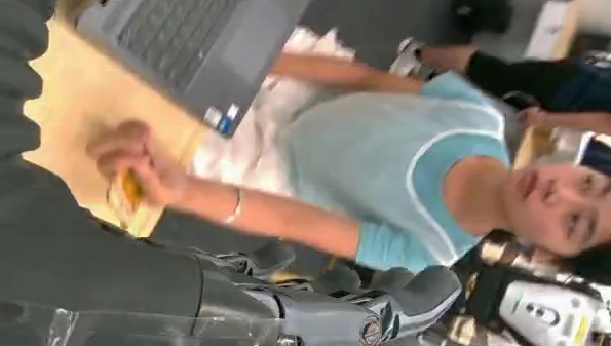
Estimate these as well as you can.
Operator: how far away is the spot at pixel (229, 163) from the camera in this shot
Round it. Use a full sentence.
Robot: From the viewpoint of this photo, the spot at pixel (229, 163) is 85 cm away.
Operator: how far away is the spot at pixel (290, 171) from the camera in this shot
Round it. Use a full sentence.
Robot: From the viewpoint of this photo, the spot at pixel (290, 171) is 92 cm away.
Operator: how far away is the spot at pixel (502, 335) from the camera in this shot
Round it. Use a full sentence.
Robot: From the viewpoint of this photo, the spot at pixel (502, 335) is 178 cm away.
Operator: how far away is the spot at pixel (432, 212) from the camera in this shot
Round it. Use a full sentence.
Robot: From the viewpoint of this photo, the spot at pixel (432, 212) is 75 cm away.
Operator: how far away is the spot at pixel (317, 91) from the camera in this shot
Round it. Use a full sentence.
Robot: From the viewpoint of this photo, the spot at pixel (317, 91) is 93 cm away.
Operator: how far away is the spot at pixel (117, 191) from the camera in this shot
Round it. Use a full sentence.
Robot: From the viewpoint of this photo, the spot at pixel (117, 191) is 50 cm away.
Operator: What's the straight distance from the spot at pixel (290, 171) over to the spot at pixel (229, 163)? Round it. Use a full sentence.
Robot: The spot at pixel (229, 163) lies at a distance from the spot at pixel (290, 171) of about 13 cm.
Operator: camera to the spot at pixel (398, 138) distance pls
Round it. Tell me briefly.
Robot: The depth of the spot at pixel (398, 138) is 79 cm.
